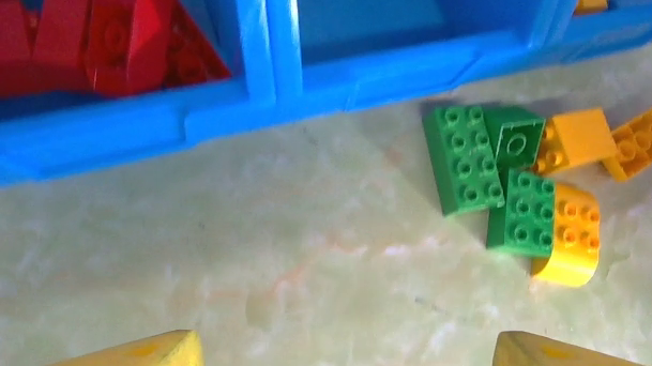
### How should the gripper move laterally to line up with the tray @ (257, 98): to the right or to the left?
A. left
B. right
A

### Would a person carrying the loose legos @ (519, 189) over to the tray @ (257, 98) have to move it toward the right or the left side of the photo?
A. left
B. right
A

### From what you can see on screen, is the tray @ (257, 98) up or down from the loose legos @ (519, 189)?
A. up
B. down
A

